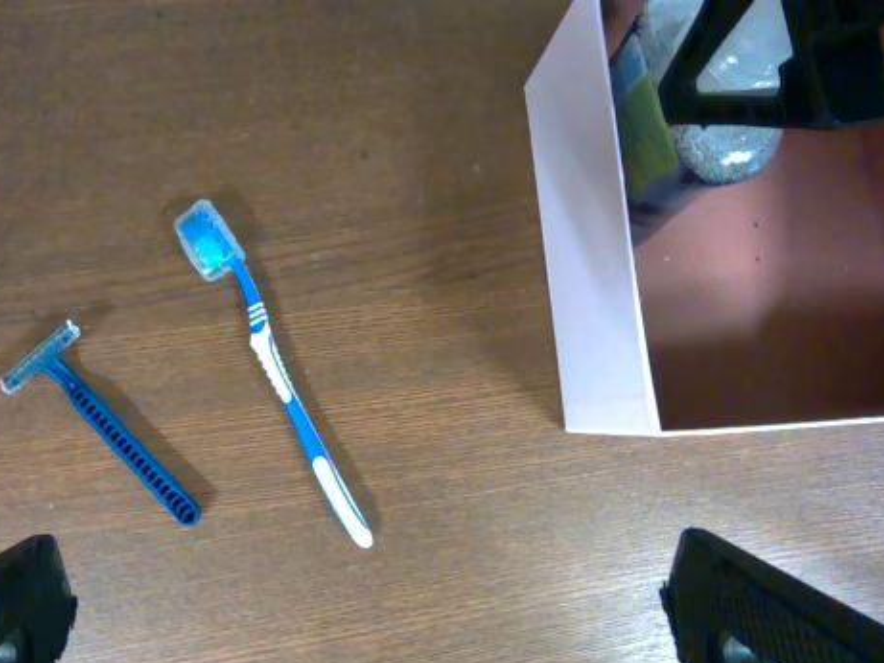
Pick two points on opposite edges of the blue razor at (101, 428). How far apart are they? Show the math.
True size ≈ 11.1 cm
Opposite edges: (34, 351), (184, 525)
Size in pixels = √((184 − 34)² + (525 − 351)²) = 230 px
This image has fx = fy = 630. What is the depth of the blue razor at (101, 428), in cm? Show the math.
Distance = focal length × true size ÷ size in pixels = 630 × 11.1 ÷ 230 = 30.4 cm
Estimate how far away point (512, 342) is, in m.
0.325
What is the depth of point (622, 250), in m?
0.241
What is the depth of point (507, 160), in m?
0.338
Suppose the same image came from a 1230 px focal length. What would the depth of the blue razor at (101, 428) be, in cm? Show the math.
Distance = focal length × true size ÷ size in pixels = 1230 × 11.1 ÷ 230 = 59.4 cm
